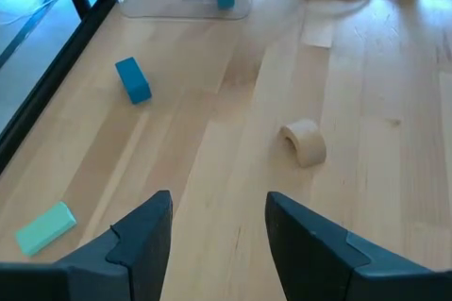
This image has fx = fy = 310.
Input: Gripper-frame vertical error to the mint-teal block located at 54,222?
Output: down: 0.135 m
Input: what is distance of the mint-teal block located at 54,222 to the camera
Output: approximately 0.347 m
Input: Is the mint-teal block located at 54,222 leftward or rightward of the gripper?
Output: left
